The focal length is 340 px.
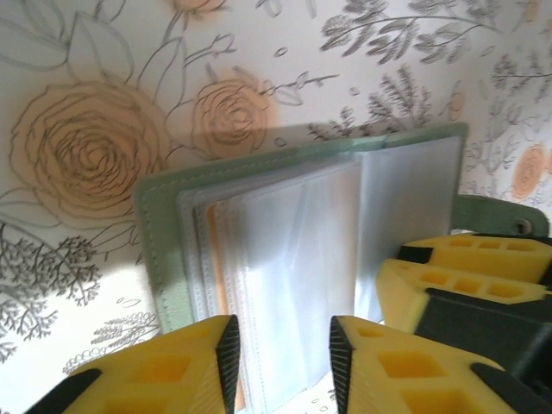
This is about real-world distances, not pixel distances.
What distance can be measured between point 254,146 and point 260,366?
0.295 feet

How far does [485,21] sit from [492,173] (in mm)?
89

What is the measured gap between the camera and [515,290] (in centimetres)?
11.4

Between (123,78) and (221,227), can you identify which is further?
(221,227)

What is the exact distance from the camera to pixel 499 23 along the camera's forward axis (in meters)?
0.17

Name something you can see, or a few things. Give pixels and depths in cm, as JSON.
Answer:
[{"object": "card holder", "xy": [162, 259], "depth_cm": 11.0}, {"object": "closing strap", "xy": [504, 220], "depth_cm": 17.1}]

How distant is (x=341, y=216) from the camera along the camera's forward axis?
0.14 metres

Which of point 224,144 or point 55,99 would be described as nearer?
point 55,99

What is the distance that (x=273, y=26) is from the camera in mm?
107

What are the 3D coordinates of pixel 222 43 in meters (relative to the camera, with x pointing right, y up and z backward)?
(-0.017, 0.050, -0.101)

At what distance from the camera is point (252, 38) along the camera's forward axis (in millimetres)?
105

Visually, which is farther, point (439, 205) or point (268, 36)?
point (439, 205)

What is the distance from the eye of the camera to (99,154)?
0.307ft

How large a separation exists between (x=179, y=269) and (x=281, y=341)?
5.6 cm

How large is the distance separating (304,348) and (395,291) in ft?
0.16

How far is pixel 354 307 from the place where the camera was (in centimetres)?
16.6

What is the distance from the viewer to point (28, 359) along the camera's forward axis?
0.10 m

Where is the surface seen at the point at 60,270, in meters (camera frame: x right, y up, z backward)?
(-0.064, -0.018, -0.097)
